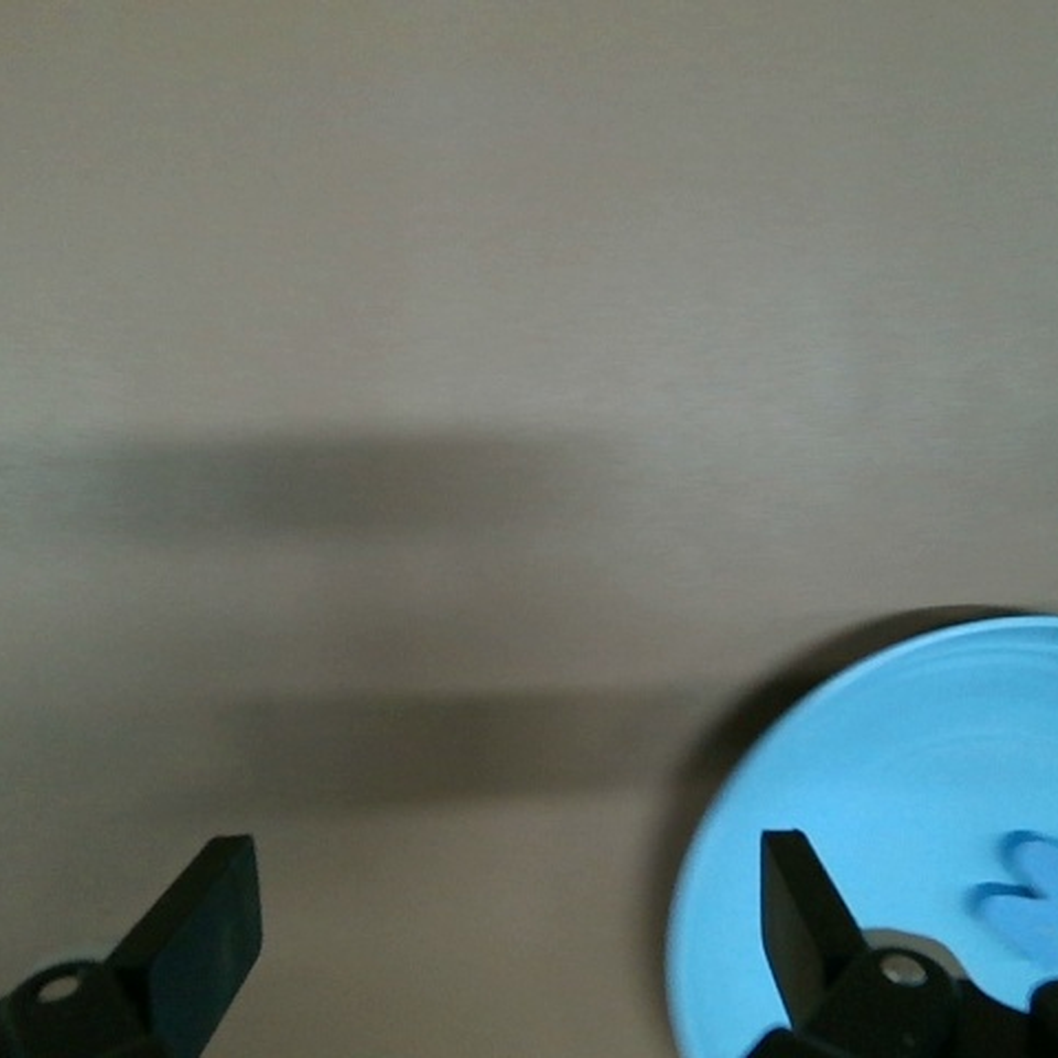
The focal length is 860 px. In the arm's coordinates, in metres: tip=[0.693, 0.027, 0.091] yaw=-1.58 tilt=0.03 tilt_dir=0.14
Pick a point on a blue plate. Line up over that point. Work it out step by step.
Blue plate: at (915, 818)
Spot straight below the gripper: (529, 703)
Error right in the image ≈ 0.117 m
Error up in the image ≈ -0.037 m
Image right, in the arm's axes = (cos(yaw), sin(yaw)) = (cos(-1.58), sin(-1.58)) = (-0.009, -1.000)
Image up, in the arm's axes = (-sin(yaw), cos(yaw)) = (1.000, -0.009)
Move = error right * image right + error up * image up = 0.117 * (-0.009, -1.000) + (-0.037) * (1.000, -0.009) = (-0.038, -0.117) m
Target = tip + move = (0.693, 0.027) + (-0.038, -0.117) = (0.655, -0.090) m
Length of the move = sqrt((-0.038)^2 + (-0.117)^2) = 0.123 m
Lined up before moving (within 0.02 m)? 0.123 >= 0.02, so no
